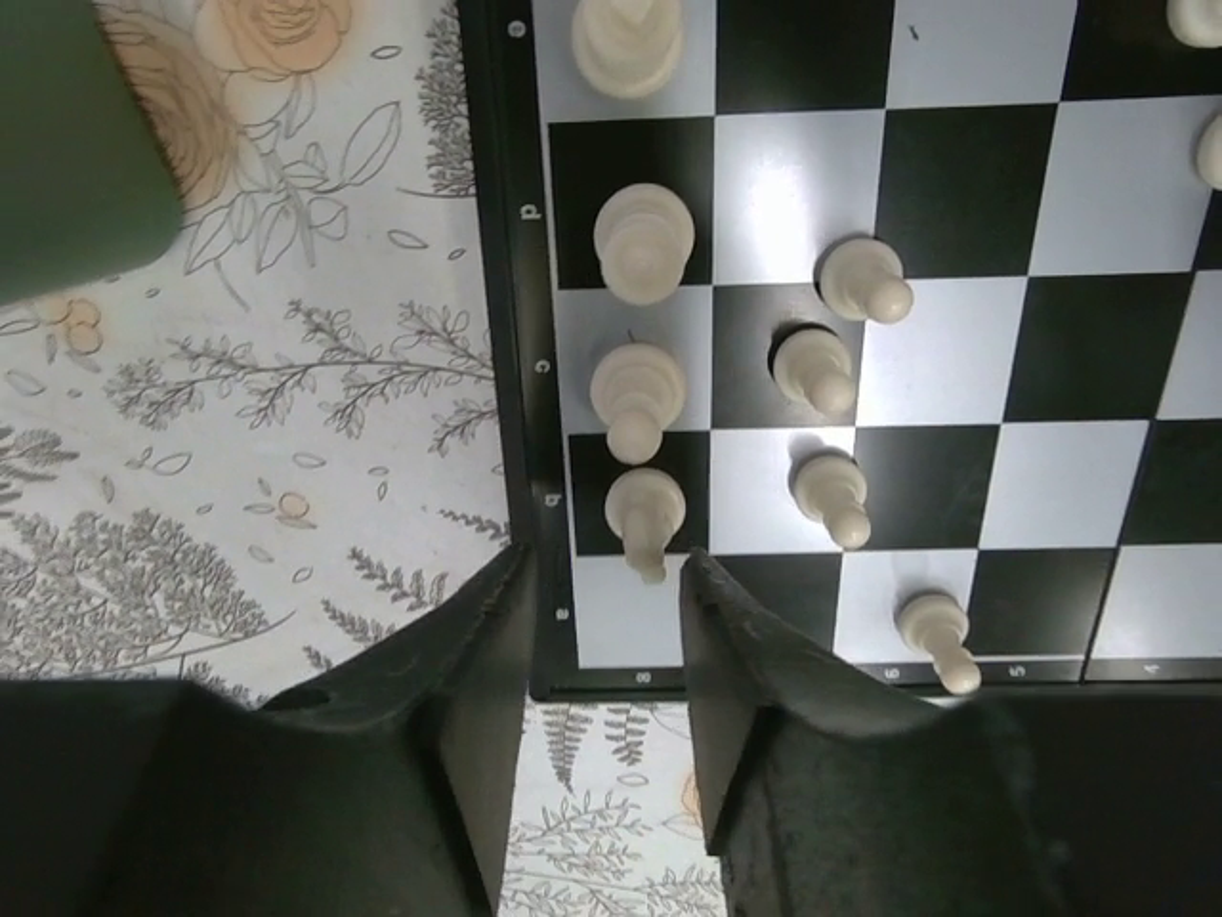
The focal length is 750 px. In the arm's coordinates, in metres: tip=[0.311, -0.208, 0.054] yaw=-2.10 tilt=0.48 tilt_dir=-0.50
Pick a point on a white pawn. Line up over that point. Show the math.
White pawn: at (646, 507)
Where the gripper would land: (606, 517)
Gap right in the image ≈ 0.008 m
Gap up in the image ≈ 0.006 m
Image right, in the arm's axes = (cos(yaw), sin(yaw)) = (cos(-2.10), sin(-2.10)) = (-0.505, -0.863)
Image up, in the arm's axes = (-sin(yaw), cos(yaw)) = (0.863, -0.505)
Move = gap right × image right + gap up × image up = 0.008 × (-0.505, -0.863) + 0.006 × (0.863, -0.505) = (0.001, -0.010) m
New position = tip + move = (0.311, -0.208) + (0.001, -0.010) = (0.312, -0.218) m
Distance to move = √(0.001² + (-0.010)²) = 0.010 m
Already lined up (within 0.02 m)? 0.010 < 0.02, so yes
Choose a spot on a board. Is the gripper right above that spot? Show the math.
Board: at (1033, 428)
Where the gripper would land: (606, 517)
Gap right in the image ≈ 0.093 m
Gap up in the image ≈ 0.021 m
Image right, in the arm's axes = (cos(yaw), sin(yaw)) = (cos(-2.10), sin(-2.10)) = (-0.505, -0.863)
Image up, in the arm's axes = (-sin(yaw), cos(yaw)) = (0.863, -0.505)
Move = gap right × image right + gap up × image up = 0.093 × (-0.505, -0.863) + 0.021 × (0.863, -0.505) = (-0.029, -0.091) m
New position = tip + move = (0.311, -0.208) + (-0.029, -0.091) = (0.282, -0.299) m
Distance to move = √((-0.029)² + (-0.091)²) = 0.096 m
Lined up (within 0.02 m)? 0.096 ≥ 0.02, so no
